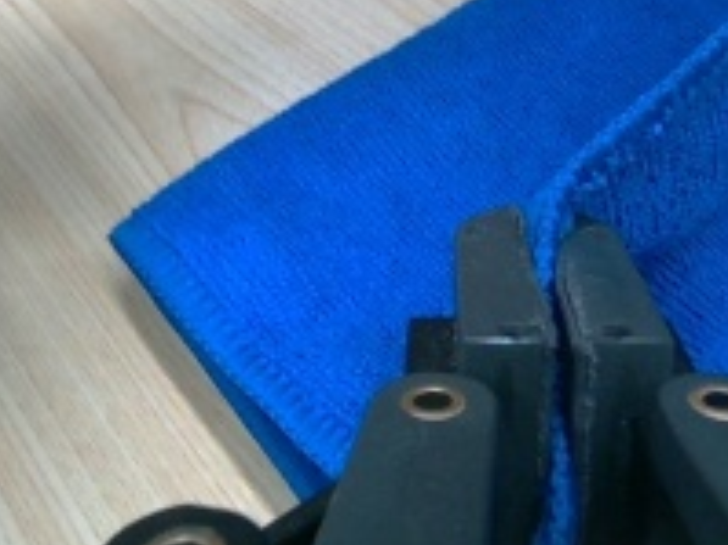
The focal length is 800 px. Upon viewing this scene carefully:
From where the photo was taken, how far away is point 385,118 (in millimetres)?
179

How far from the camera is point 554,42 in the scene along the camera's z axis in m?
0.184

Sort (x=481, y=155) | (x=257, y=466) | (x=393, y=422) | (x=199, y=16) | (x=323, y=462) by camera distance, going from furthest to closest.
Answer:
(x=199, y=16) > (x=481, y=155) > (x=257, y=466) > (x=323, y=462) > (x=393, y=422)

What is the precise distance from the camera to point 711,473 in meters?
0.059

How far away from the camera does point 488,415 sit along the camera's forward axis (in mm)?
69

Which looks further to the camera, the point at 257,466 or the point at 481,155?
the point at 481,155

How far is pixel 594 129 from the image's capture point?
6.65 inches

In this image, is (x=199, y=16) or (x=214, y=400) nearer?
(x=214, y=400)

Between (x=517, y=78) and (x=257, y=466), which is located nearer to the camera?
(x=257, y=466)

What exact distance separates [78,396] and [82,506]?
22mm

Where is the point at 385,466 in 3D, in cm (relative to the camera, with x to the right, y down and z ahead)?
(0.2, 1.5, 6.3)

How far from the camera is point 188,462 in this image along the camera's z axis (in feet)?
0.501

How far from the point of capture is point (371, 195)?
0.168 m

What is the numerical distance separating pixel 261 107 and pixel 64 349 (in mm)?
70

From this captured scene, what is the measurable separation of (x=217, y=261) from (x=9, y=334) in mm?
47

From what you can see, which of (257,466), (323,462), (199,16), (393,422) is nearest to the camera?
(393,422)

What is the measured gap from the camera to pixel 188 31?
211 millimetres

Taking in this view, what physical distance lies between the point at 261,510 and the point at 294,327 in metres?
0.032

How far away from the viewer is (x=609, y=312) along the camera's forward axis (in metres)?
0.079

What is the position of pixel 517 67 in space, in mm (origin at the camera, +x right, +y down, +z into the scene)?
(36, -48, 181)

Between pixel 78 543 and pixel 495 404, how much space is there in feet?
0.347

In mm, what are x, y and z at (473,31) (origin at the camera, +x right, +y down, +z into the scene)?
(27, -59, 189)

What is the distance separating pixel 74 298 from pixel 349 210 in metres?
0.061
